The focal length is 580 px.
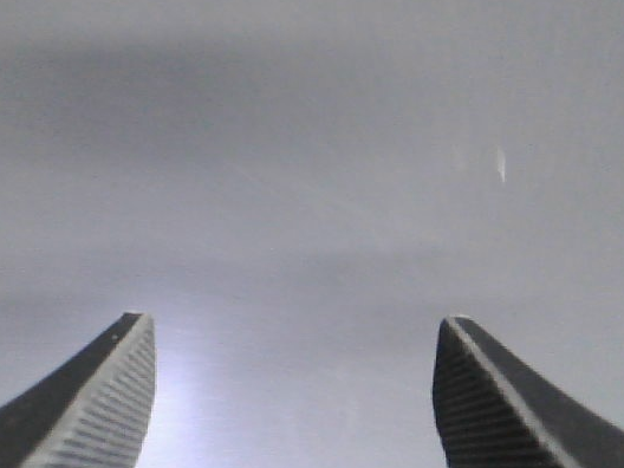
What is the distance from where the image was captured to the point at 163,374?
0.221m

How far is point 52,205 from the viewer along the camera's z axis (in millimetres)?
191

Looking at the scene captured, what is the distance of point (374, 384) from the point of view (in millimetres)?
225

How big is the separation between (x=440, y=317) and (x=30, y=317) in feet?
0.473

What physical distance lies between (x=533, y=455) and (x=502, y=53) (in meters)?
0.140

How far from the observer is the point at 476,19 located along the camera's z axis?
181 millimetres

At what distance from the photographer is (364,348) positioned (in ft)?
0.711

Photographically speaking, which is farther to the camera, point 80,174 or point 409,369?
point 409,369

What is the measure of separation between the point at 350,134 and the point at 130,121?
0.071 metres

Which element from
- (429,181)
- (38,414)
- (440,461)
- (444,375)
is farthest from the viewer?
(440,461)

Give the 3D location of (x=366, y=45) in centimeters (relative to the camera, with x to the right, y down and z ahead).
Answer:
(1.7, -5.9, 18.2)

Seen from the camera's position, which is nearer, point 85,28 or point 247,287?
point 85,28

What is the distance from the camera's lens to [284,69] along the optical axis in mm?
182

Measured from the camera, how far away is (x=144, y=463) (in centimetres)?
26.7

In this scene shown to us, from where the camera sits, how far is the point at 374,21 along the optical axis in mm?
180

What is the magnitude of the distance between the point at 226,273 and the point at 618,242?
0.137 metres

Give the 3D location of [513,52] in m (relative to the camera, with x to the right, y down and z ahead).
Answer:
(0.064, -0.058, 0.185)

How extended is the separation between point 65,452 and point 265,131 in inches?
5.08

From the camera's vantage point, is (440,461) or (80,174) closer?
(80,174)

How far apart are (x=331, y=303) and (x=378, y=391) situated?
1.72 inches

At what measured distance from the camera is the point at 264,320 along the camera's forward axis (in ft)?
0.689

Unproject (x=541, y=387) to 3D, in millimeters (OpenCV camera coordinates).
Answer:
(35, 23, 92)

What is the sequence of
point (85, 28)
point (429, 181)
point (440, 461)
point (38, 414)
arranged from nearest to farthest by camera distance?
point (38, 414), point (85, 28), point (429, 181), point (440, 461)
